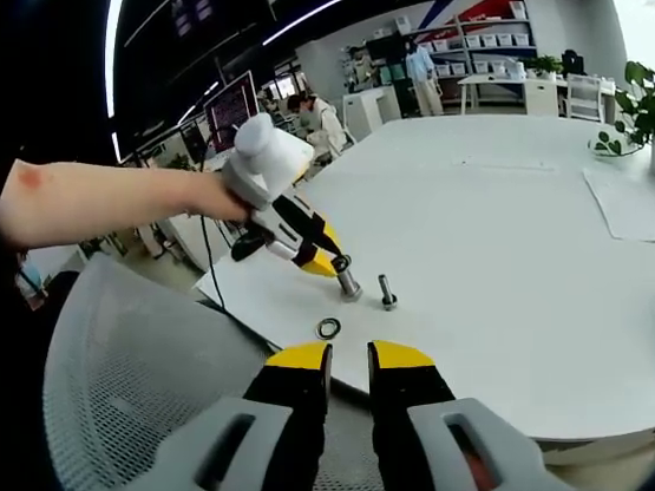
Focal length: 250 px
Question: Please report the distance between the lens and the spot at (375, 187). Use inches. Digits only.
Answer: 24.3

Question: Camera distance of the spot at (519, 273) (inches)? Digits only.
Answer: 10.6

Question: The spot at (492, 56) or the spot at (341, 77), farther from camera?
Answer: spot at (341, 77)

